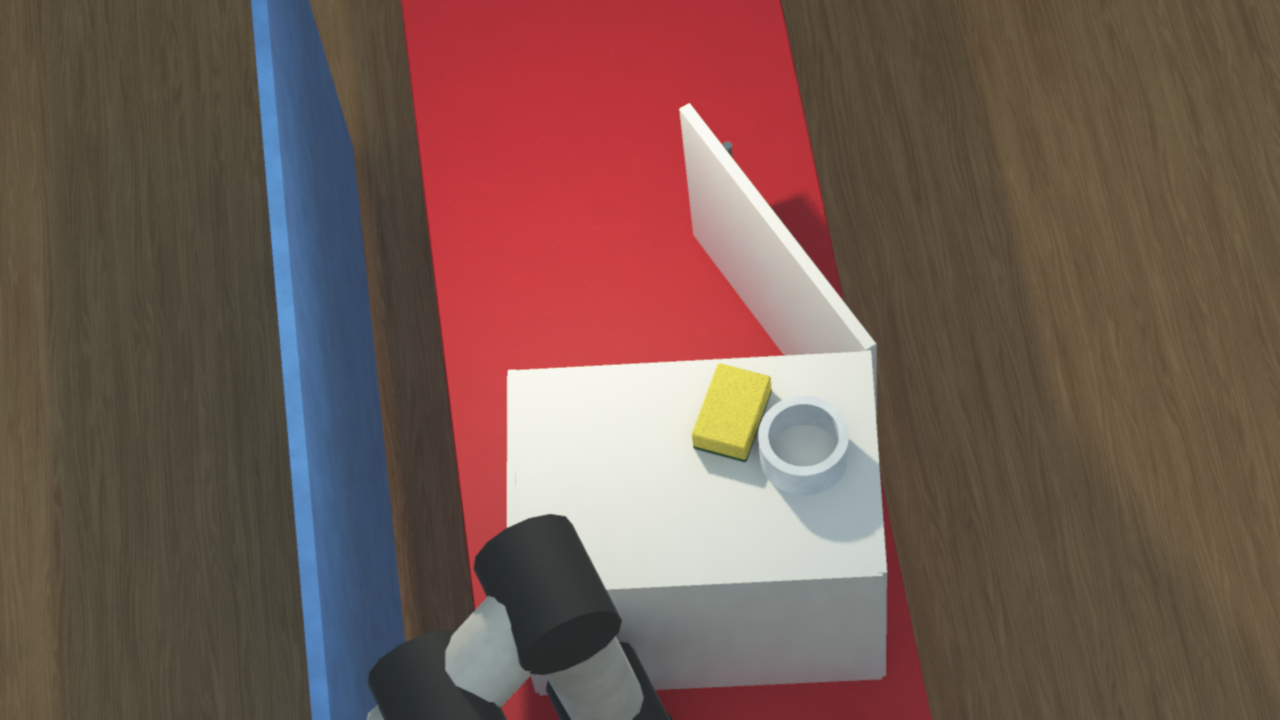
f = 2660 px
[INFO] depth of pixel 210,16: 4.5m
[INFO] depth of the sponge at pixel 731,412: 2.9m
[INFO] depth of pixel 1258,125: 4.2m
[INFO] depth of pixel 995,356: 4.0m
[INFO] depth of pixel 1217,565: 3.8m
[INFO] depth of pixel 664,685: 3.1m
